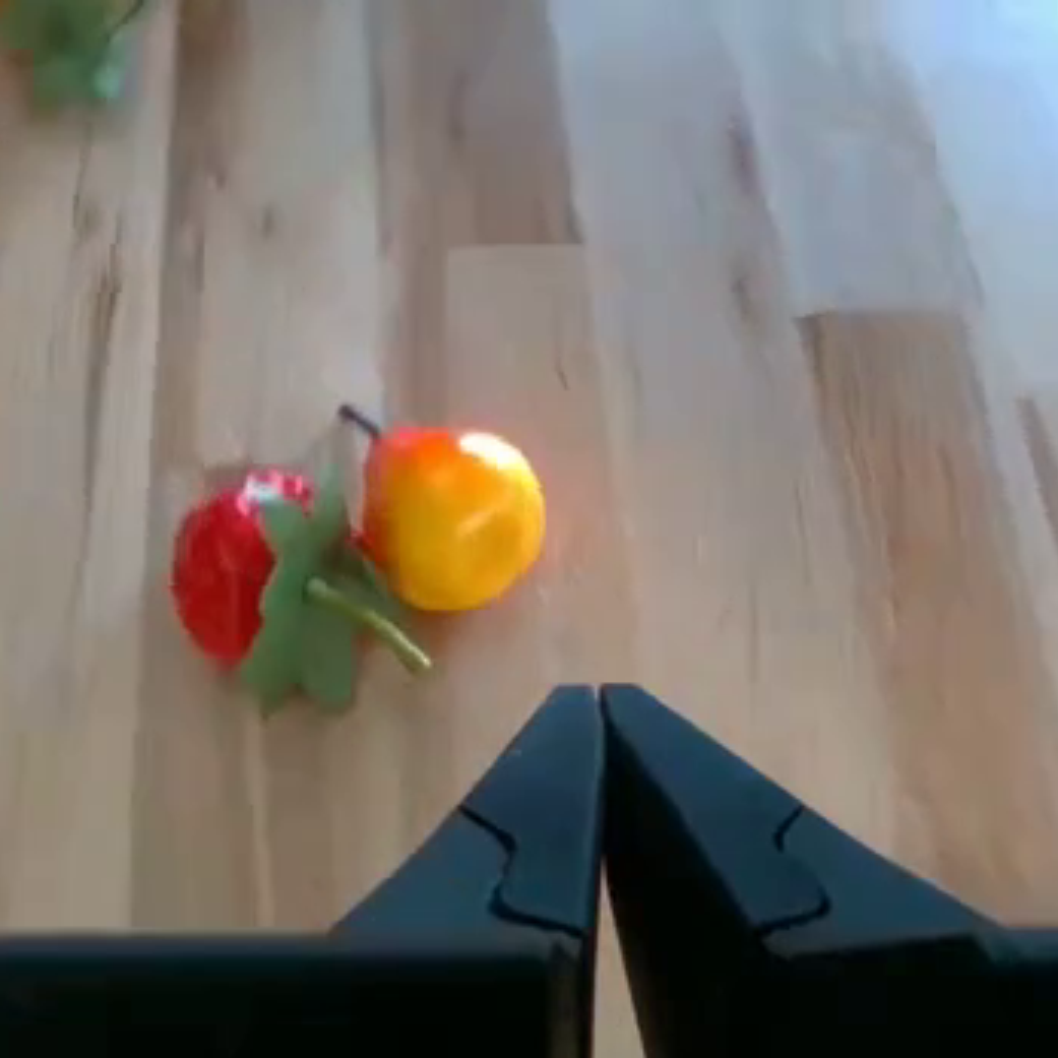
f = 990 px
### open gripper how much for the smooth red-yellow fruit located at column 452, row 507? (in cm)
Around 3.0 centimetres

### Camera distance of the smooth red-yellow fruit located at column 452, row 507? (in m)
Around 0.161 metres

